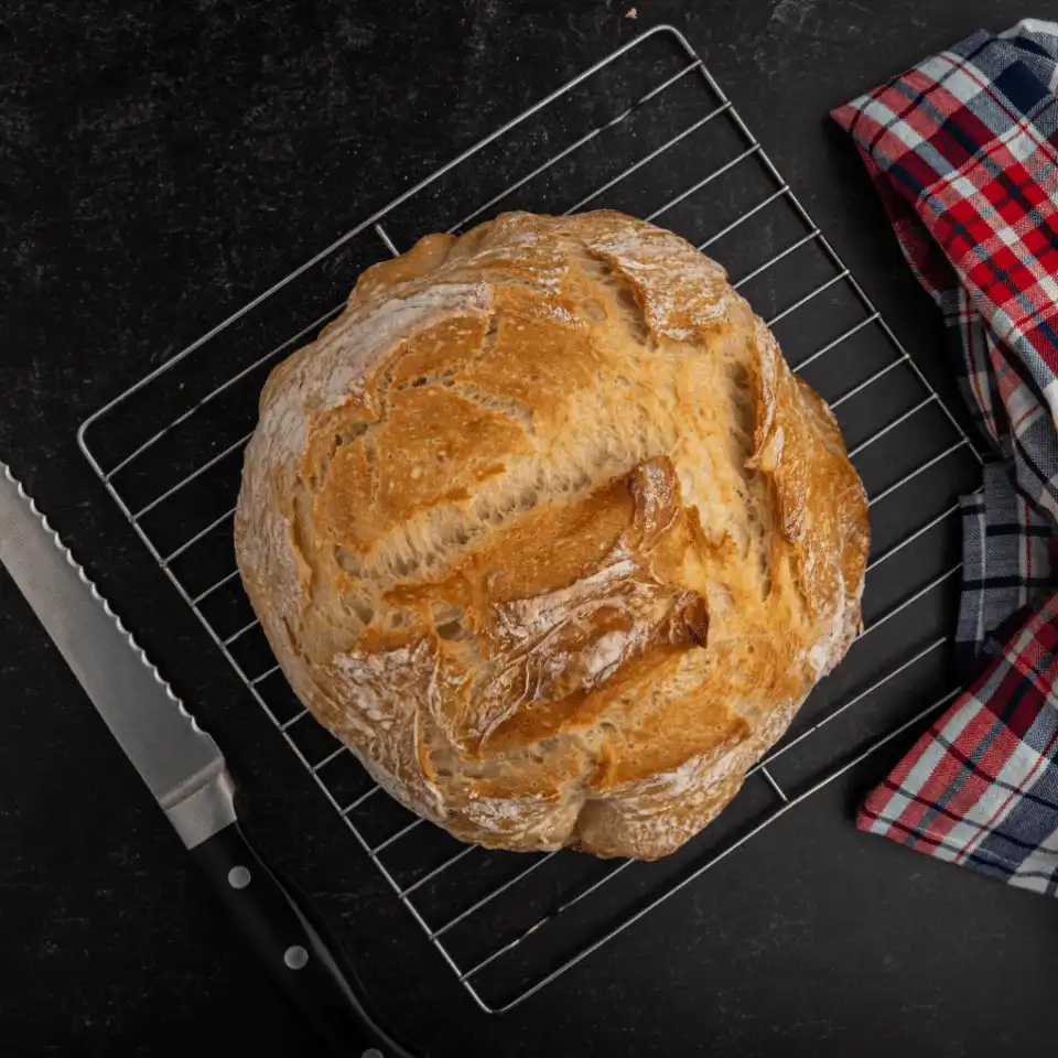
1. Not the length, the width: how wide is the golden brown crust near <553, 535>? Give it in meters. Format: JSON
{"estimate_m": 0.245}
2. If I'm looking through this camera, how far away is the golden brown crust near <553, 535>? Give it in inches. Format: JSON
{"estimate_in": 22.5}
